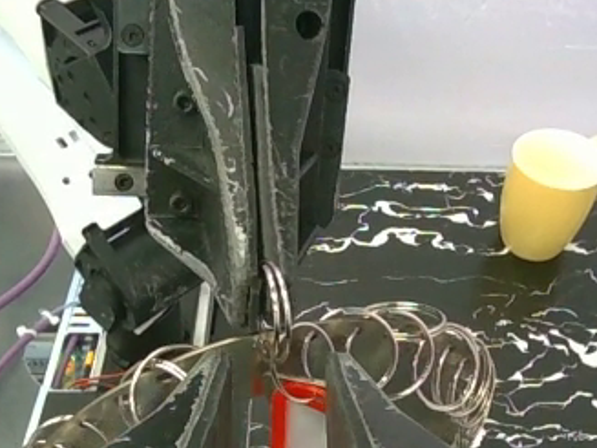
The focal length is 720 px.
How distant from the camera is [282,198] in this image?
6.49 inches

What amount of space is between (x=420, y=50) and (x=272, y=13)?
59.7 cm

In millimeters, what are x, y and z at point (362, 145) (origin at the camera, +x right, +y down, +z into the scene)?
(74, -90, 843)

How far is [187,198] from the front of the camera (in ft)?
0.693

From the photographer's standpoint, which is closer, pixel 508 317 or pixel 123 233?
pixel 123 233

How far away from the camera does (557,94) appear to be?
2.582 feet

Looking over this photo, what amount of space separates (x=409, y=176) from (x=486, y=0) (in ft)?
0.616

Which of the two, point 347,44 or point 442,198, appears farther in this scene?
point 442,198

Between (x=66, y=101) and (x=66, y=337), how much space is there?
0.309 meters

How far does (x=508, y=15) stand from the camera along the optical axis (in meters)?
0.728

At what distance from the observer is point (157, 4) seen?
0.198m

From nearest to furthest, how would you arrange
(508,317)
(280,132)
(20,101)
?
(280,132) < (20,101) < (508,317)

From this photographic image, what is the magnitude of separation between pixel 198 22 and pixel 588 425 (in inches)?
19.39

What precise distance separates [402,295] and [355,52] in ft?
0.888

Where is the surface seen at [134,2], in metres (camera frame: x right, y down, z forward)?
(-0.047, -0.063, 0.209)

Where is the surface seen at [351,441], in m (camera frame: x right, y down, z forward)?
(0.007, 0.030, 0.097)

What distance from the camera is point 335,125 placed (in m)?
0.218

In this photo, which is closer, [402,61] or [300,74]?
[300,74]

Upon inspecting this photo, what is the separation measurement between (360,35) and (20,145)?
386mm

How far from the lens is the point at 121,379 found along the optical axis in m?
0.574

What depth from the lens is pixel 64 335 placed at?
2.009ft

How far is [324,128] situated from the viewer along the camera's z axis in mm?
214

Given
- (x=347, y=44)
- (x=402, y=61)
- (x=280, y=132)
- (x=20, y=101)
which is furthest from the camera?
(x=402, y=61)
